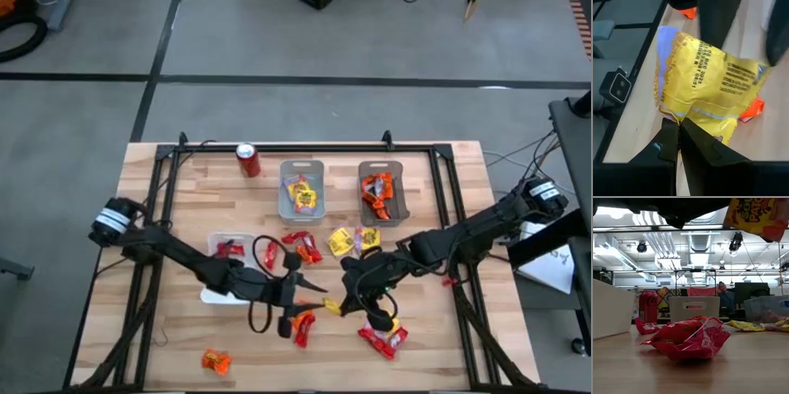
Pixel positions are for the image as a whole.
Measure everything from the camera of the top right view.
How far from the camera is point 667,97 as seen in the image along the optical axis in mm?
99

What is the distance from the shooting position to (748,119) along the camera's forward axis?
25.5cm

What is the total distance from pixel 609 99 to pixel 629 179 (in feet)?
0.961

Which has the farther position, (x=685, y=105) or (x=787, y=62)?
(x=787, y=62)

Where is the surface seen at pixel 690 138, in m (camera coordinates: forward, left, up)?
(0.080, 0.000, -0.018)

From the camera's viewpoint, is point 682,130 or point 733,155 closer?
point 733,155

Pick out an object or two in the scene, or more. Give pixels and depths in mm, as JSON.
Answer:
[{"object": "yellow crinkly candy packet", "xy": [710, 89], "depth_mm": 101}]

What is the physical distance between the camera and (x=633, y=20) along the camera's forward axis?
6.151ft

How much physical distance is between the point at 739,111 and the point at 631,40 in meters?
1.795

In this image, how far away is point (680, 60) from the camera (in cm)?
9.2

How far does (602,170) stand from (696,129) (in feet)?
0.196

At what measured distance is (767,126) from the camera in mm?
253

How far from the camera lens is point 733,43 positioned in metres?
0.329

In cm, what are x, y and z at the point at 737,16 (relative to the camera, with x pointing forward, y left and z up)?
(35.6, -8.7, 15.7)

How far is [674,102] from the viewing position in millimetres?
99

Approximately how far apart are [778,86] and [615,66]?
1.797 ft

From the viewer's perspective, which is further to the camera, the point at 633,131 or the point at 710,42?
the point at 633,131

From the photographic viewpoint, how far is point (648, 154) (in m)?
0.061
